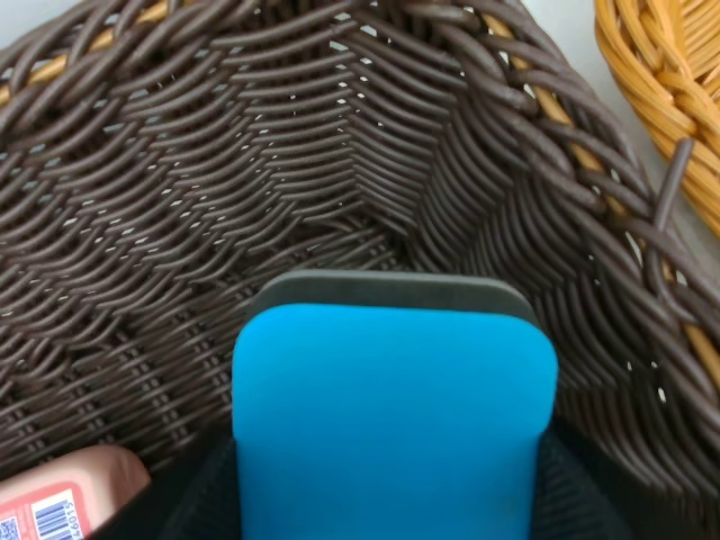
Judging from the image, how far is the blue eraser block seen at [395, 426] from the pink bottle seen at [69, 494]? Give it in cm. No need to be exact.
13 cm.

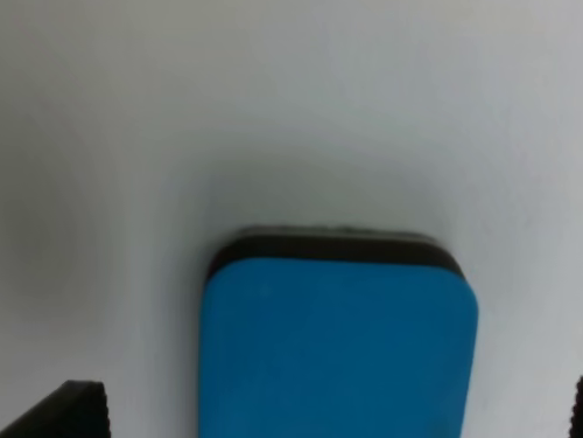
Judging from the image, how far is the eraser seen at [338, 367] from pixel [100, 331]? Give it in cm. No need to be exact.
4 cm.

